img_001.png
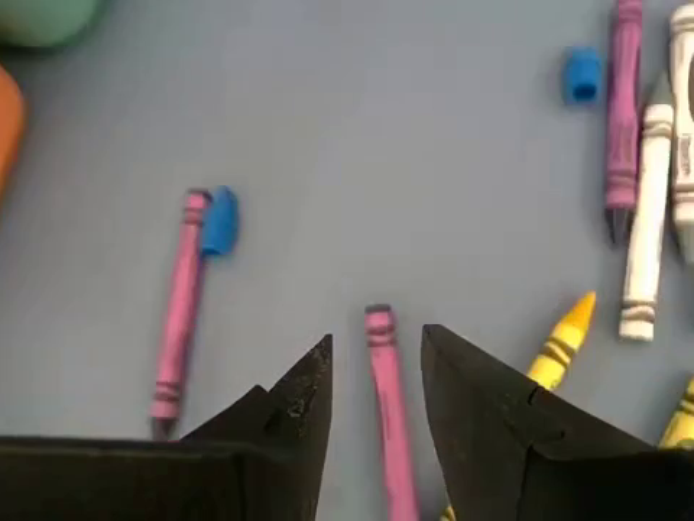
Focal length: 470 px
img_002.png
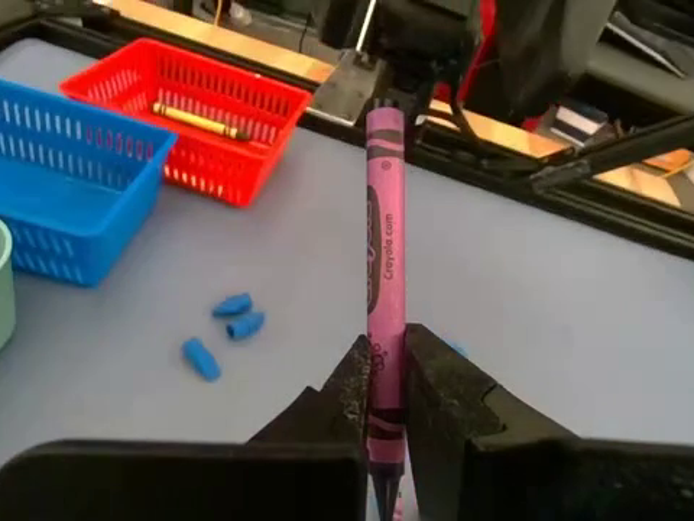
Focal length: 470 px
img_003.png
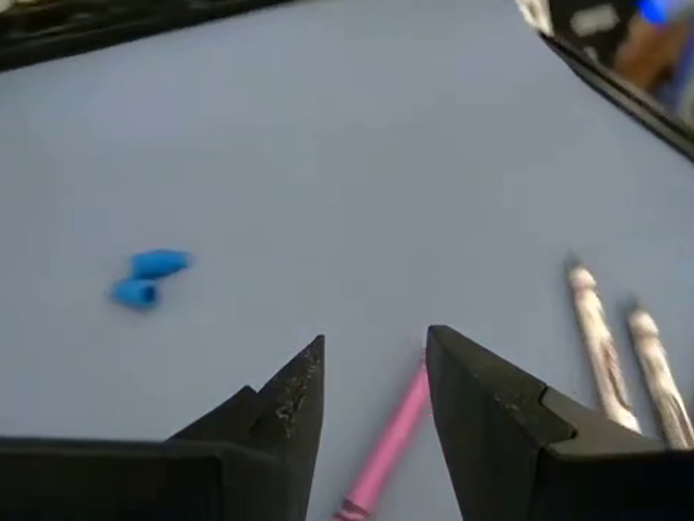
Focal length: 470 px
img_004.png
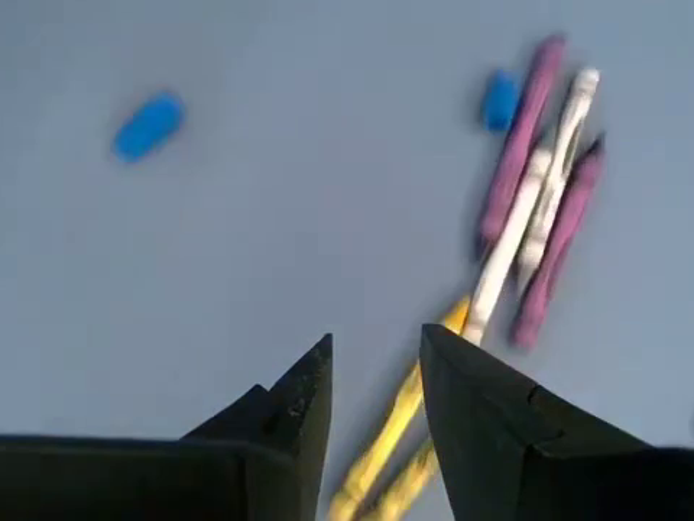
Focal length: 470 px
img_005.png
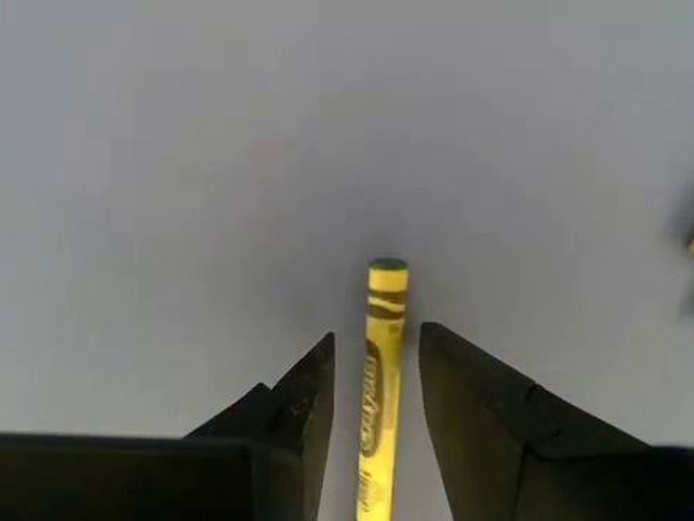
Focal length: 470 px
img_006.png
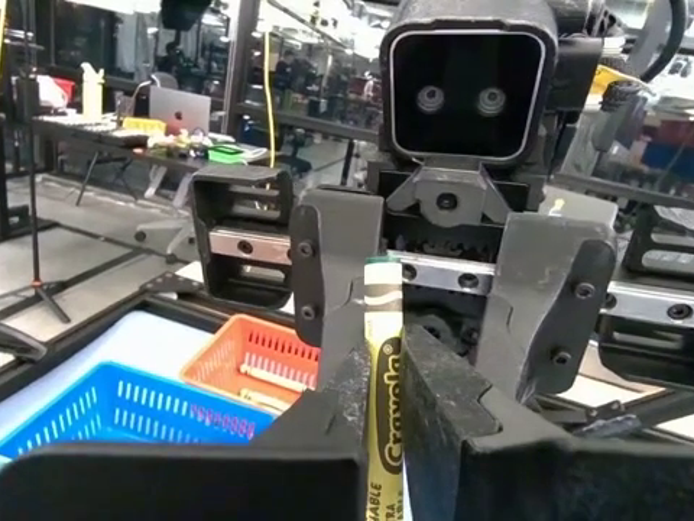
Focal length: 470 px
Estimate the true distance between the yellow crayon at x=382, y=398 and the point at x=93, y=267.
267.4 centimetres
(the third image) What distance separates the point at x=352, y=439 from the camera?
16.3 centimetres
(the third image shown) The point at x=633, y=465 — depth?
4.5 centimetres
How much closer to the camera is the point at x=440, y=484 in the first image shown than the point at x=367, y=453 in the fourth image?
2.3 centimetres
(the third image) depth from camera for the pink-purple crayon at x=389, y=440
16.2 centimetres
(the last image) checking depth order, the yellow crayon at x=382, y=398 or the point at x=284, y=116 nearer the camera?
The yellow crayon at x=382, y=398
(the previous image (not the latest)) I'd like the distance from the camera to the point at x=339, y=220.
10.5 centimetres
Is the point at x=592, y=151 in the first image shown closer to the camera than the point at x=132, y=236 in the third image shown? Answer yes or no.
Yes
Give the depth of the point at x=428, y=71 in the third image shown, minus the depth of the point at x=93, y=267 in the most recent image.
-209.9 centimetres
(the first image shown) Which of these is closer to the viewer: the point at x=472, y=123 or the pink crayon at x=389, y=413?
The pink crayon at x=389, y=413
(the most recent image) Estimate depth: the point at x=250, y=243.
17.5 centimetres
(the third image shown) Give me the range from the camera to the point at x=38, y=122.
26.8 centimetres
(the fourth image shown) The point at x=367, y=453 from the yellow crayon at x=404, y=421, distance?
1.7 centimetres
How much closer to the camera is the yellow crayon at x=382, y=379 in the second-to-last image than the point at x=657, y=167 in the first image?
4.8 centimetres
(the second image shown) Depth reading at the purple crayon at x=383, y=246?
10.2 centimetres
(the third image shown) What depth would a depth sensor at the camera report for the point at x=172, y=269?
20.4 centimetres
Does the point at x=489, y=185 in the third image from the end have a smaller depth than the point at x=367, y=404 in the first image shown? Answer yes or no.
No
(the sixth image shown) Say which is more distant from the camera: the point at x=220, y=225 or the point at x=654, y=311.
The point at x=220, y=225
